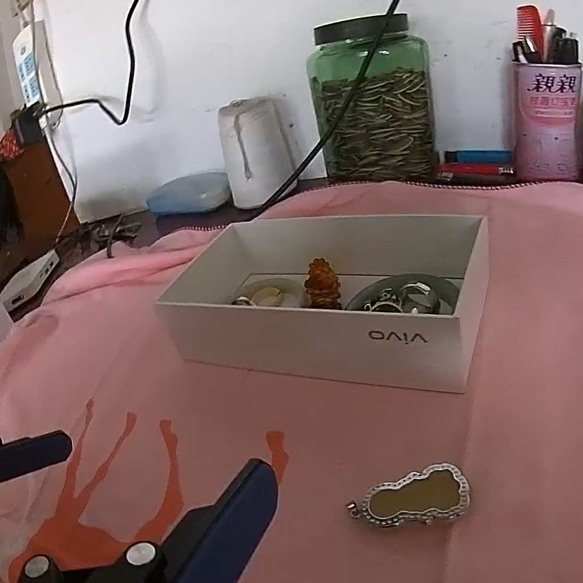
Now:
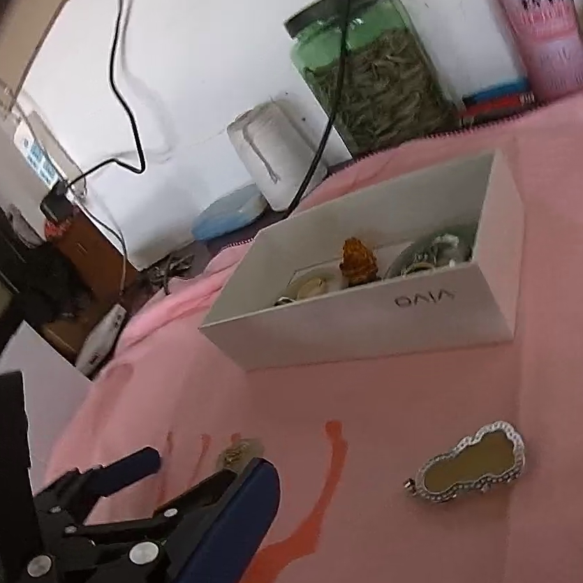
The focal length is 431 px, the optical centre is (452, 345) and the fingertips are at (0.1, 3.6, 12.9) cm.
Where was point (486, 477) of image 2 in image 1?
[431, 511]
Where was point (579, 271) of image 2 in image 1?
[532, 345]
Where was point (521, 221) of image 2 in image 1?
[486, 286]
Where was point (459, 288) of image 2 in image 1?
[433, 335]
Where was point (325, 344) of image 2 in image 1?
[280, 355]
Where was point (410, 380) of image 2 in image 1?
[359, 409]
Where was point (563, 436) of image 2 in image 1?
[505, 486]
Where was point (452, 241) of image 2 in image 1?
[424, 289]
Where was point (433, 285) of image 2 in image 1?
[409, 327]
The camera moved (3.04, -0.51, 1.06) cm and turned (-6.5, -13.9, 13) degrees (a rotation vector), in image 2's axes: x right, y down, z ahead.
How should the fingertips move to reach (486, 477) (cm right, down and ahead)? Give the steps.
In image 1: (431, 511)
Lens distortion: small
Corrected for the turn = (431, 511) rotated by (6.5, 13.9, -13) degrees = (567, 450)
Shift in x = 567 - 486 = 81 px
Pixels from centre = 567 - 452 = 115 px
Depth = (focal length · move right - pixels from centre · move ahead) / shift = (431 · 3.04 - 115 · 1.06) / 81 = (1310.24 - 121.9) / 81 = 1188.34 / 81 = 14.7 cm
Right of the camera ≈ 1.2 cm
Down from the camera ≈ 4.7 cm
From the fingertips = (right, down, depth) - fingertips = (1.2, 4.7, 14.7) - (0.1, 3.6, 12.9) = (1.1, 1.1, 1.8) cm
If I closed now, would that point be between the fingertips? maybe
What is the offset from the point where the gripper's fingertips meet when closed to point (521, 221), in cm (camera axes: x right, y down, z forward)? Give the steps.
In image 1: (486, 286)
Lens distortion: small
Corrected for the turn = (486, 286) rotated by (6.5, 13.9, -13) degrees = (575, 212)
Shift in x = 575 - 521 = 54 px
Pixels from centre = 575 - 452 = 123 px
Depth = (focal length · move right - pixels from centre · move ahead) / shift = (431 · 3.04 - 123 · 1.06) / 54 = (1310.24 - 130.38) / 54 = 1179.86 / 54 = 21.8 cm
Right of the camera ≈ 3.6 cm
Down from the camera ≈ -6.5 cm
From the fingertips = (right, down, depth) - fingertips = (3.6, -6.5, 21.8) - (0.1, 3.6, 12.9) = (3.5, -10.1, 8.9) cm
If I closed now, would that point be between the fingertips? no
